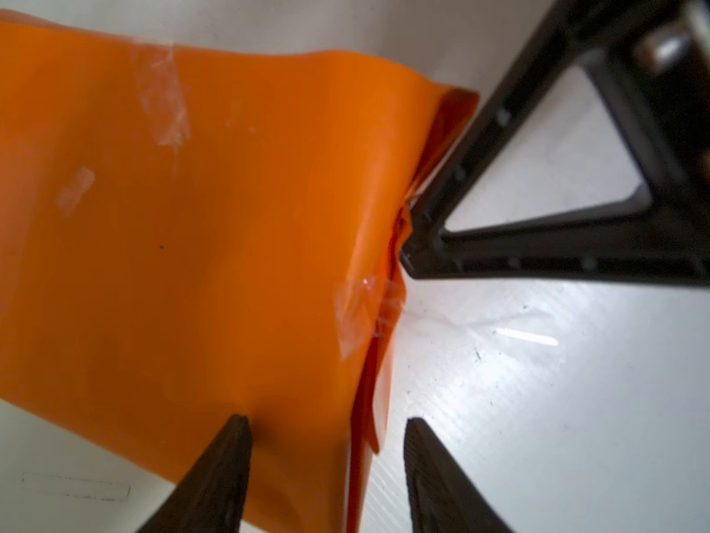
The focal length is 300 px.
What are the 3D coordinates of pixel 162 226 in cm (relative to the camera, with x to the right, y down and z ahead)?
(-7.2, -1.4, 10.4)

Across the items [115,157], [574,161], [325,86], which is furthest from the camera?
[574,161]

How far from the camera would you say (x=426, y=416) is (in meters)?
0.163

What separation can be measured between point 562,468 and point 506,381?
48 mm

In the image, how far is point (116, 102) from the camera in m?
0.112

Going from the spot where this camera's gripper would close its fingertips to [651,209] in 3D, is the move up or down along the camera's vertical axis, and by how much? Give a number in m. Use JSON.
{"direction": "up", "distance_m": 0.061}

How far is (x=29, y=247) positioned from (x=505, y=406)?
9.15 inches

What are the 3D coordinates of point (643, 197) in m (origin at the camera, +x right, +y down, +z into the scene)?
(0.059, -0.013, 0.067)

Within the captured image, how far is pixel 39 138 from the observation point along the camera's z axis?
11.6 cm

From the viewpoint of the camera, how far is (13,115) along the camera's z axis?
0.389 ft

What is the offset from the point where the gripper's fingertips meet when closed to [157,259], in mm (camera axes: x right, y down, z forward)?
(-65, -53, 11)

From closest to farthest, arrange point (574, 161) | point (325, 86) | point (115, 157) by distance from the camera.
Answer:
point (325, 86) < point (115, 157) < point (574, 161)

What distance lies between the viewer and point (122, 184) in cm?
10.8

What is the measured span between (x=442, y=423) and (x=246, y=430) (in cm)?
11.3

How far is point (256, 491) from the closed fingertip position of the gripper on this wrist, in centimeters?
3.6

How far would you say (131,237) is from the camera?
107 mm

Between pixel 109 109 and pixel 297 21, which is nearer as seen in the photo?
pixel 109 109

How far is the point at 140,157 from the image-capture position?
0.352 ft

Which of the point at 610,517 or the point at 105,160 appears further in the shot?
the point at 610,517

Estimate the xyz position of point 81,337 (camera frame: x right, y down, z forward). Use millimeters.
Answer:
(-110, 27, 109)

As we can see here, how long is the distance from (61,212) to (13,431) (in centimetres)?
20.0

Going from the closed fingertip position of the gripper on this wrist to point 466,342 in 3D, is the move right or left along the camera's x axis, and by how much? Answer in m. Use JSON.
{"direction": "right", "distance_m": 0.066}

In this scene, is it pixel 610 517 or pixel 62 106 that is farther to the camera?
pixel 610 517

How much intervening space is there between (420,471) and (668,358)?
146mm

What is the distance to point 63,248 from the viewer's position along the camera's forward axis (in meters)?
0.112

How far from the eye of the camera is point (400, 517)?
16.7cm

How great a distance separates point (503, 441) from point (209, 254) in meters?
0.166
